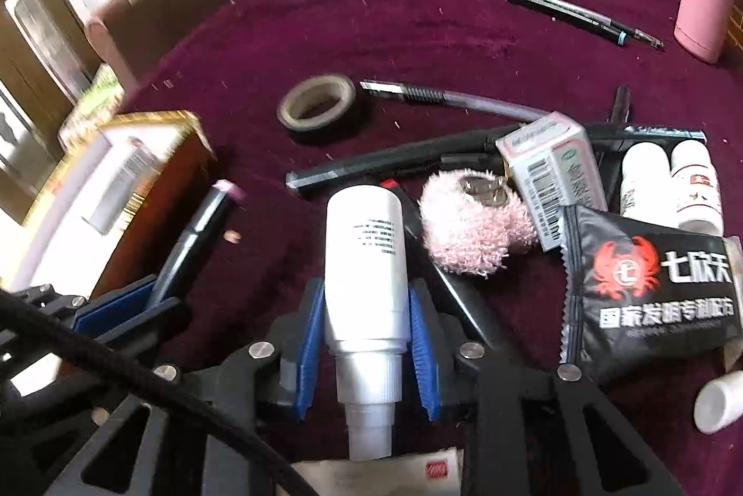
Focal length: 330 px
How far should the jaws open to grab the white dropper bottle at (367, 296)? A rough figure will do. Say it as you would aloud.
Twenty-seven millimetres.
